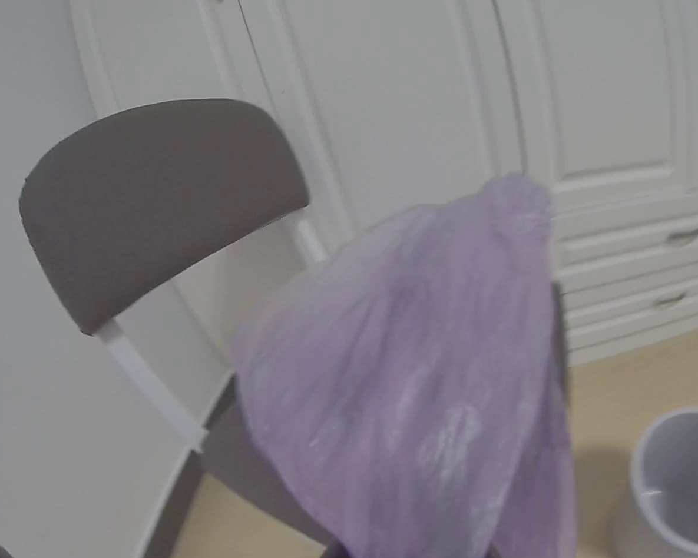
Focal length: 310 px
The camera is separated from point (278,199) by 0.459 m.
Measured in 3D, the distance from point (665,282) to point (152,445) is 1.405 m.
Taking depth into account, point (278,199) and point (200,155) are 0.129 m apart.
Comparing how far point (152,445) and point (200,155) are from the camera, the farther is point (152,445).
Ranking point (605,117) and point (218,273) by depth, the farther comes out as point (218,273).
